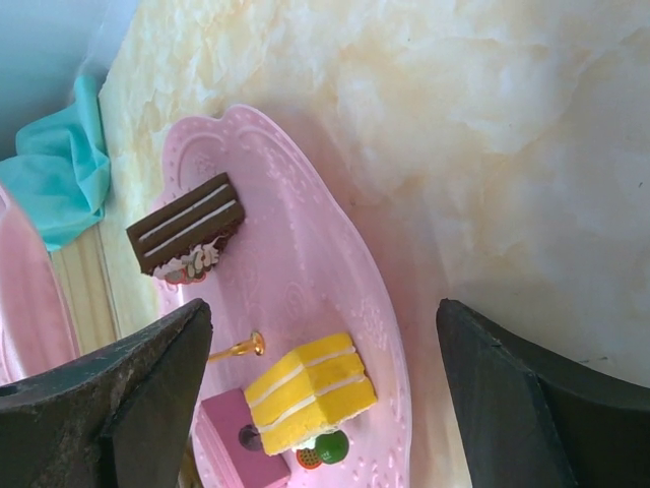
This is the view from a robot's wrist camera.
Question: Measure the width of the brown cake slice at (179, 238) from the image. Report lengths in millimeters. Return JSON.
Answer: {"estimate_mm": 43}

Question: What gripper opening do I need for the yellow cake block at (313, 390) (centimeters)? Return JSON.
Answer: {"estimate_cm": 3.3}

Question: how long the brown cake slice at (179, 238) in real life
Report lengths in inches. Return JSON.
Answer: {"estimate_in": 2.7}

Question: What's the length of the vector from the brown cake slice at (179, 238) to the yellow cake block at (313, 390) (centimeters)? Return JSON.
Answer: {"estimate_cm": 12.7}

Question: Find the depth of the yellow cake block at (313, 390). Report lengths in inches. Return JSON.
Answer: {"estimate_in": 6.7}

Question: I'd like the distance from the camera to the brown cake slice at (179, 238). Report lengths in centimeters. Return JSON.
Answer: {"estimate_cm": 24.7}

